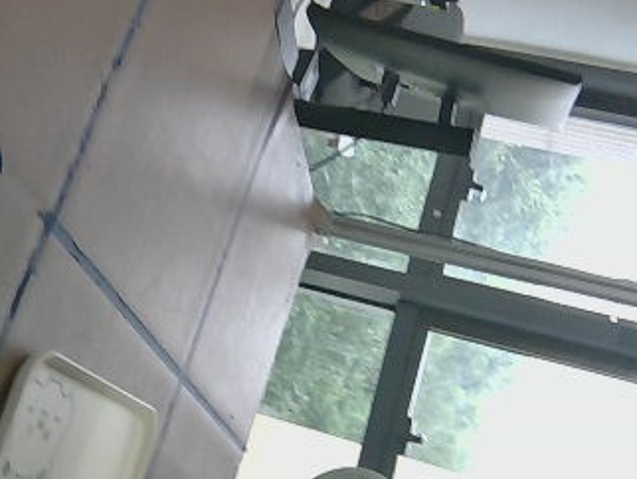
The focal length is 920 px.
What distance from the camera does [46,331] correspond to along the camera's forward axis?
0.723m

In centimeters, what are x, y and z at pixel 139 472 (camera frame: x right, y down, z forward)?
(-18.3, 23.8, 92.9)

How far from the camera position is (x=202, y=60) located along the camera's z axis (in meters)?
0.920

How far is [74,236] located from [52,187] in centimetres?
6.0

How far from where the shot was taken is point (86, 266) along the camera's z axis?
0.767 metres

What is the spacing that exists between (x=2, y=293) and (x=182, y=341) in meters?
0.368

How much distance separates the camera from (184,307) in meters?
0.993

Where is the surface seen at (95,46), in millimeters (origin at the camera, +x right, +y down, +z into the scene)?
(-172, -149, 704)

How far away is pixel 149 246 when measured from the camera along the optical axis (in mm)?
883

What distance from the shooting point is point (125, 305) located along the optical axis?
0.855 m

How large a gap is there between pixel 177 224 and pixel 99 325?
0.532 feet

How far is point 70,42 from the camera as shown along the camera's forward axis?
0.667 meters

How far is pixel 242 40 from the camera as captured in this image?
1.022 metres

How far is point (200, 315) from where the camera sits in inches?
40.99

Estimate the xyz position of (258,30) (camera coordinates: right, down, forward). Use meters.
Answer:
(-0.069, -0.239, 1.058)
